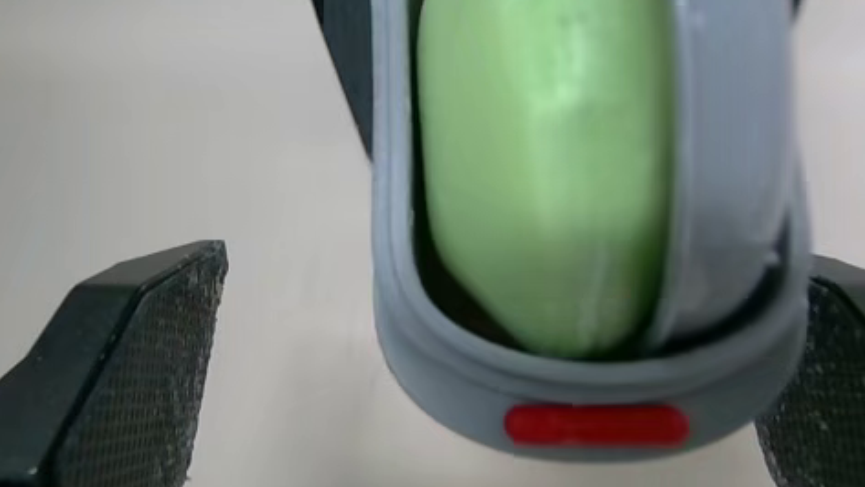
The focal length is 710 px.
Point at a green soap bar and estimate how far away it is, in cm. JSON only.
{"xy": [545, 46], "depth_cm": 5.6}
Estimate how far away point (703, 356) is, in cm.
6.1
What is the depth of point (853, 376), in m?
0.071
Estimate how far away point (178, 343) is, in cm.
8.3
